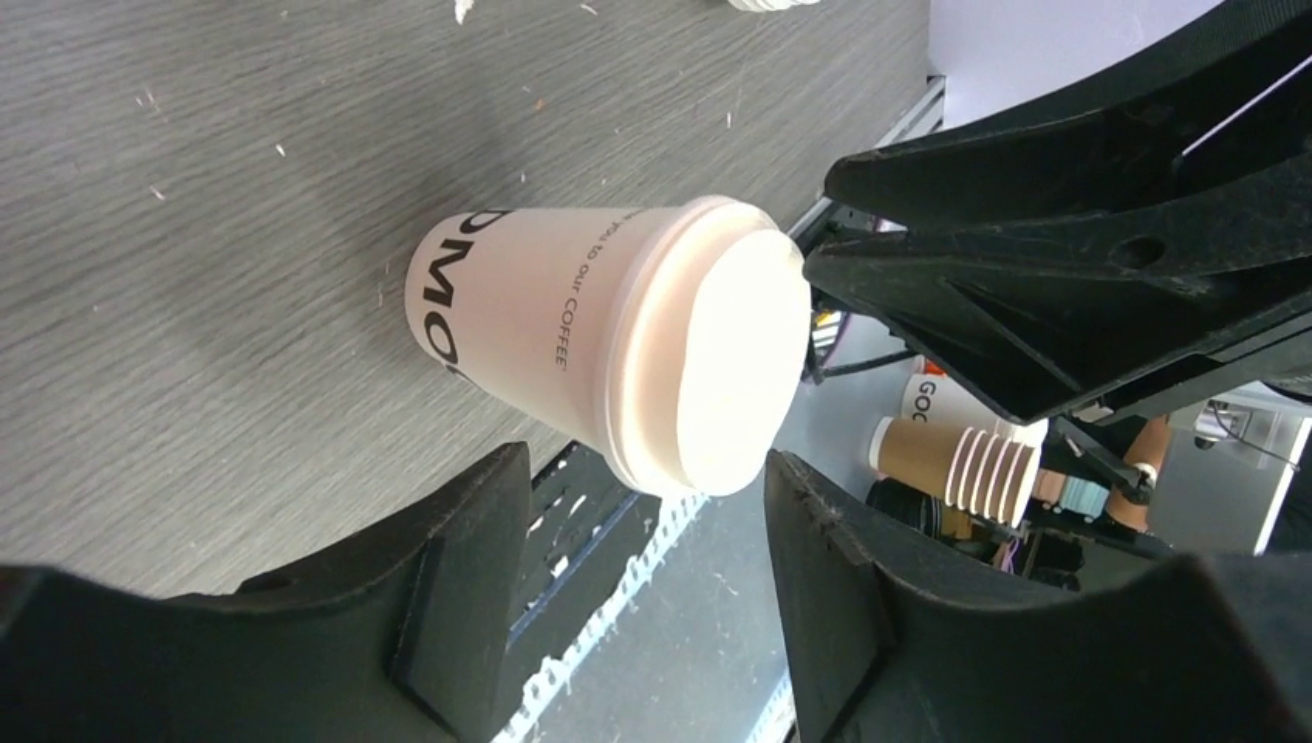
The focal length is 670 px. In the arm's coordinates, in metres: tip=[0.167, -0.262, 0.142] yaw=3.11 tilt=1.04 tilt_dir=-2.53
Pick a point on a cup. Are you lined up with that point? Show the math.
Cup: at (616, 316)
Where the gripper would land if lowered vertically: (333, 355)
Offset right in the picture ≈ 0.018 m
Offset up in the picture ≈ 0.025 m
Picture right, in the arm's axes = (cos(yaw), sin(yaw)) = (cos(3.11), sin(3.11)) = (-1.000, 0.032)
Picture up, in the arm's axes = (-sin(yaw), cos(yaw)) = (-0.032, -1.000)
Move = offset right × picture right + offset up × picture up = 0.018 × (-1.000, 0.032) + 0.025 × (-0.032, -1.000) = (-0.019, -0.024) m
New position = tip + move = (0.167, -0.262) + (-0.019, -0.024) = (0.148, -0.286) m
Distance to move = √((-0.019)² + (-0.024)²) = 0.031 m
Lined up (within 0.02 m)? 0.031 ≥ 0.02, so no
